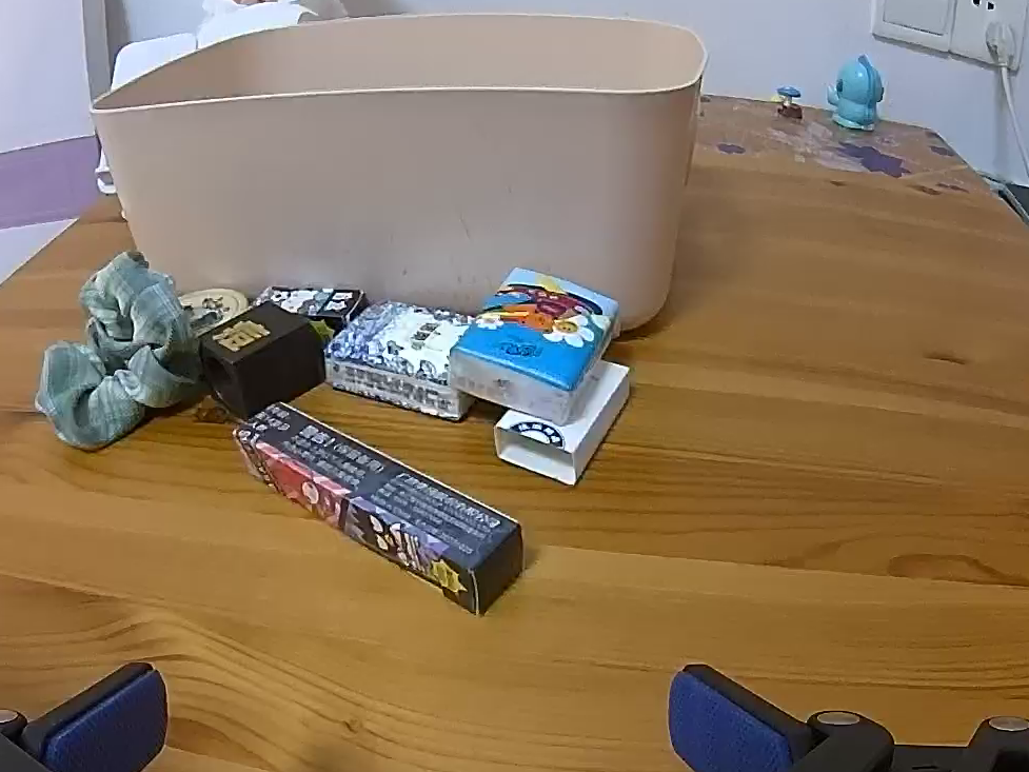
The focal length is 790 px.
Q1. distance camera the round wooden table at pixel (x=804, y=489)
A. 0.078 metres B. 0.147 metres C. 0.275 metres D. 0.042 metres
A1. C.

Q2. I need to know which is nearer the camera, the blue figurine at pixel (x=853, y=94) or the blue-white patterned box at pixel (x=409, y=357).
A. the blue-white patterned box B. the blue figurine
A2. A.

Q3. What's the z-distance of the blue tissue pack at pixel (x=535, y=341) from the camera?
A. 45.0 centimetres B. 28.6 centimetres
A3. B.

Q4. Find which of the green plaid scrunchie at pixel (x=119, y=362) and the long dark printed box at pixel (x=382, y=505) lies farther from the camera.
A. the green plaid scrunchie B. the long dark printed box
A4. A.

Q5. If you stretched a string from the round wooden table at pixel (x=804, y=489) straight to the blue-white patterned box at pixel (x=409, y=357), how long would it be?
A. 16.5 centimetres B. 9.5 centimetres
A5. A.

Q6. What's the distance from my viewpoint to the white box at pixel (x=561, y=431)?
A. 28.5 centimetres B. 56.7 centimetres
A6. A.

